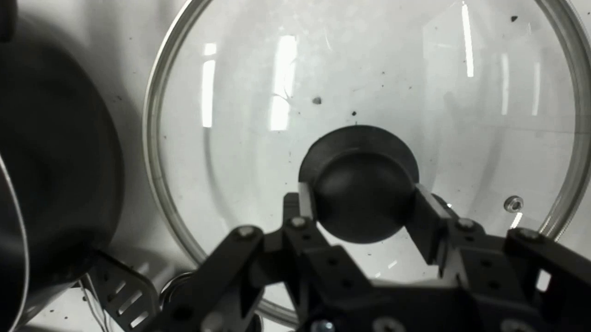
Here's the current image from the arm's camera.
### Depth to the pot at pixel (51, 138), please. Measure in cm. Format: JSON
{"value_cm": 20.2}

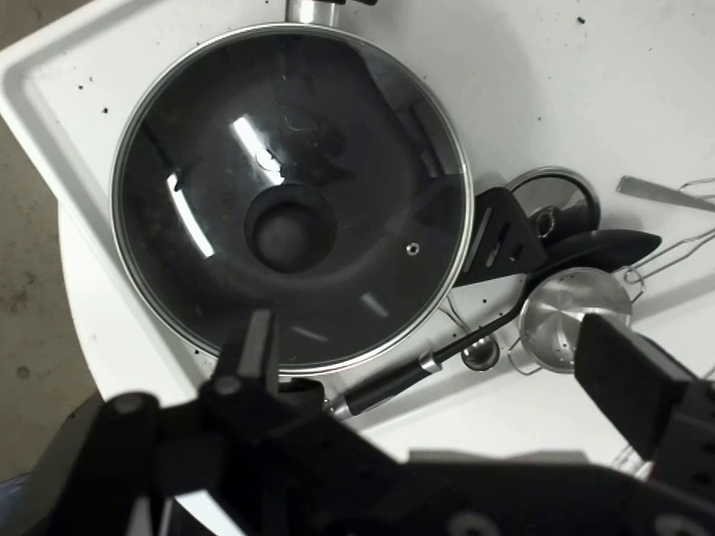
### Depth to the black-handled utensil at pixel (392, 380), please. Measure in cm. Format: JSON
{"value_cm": 51.4}

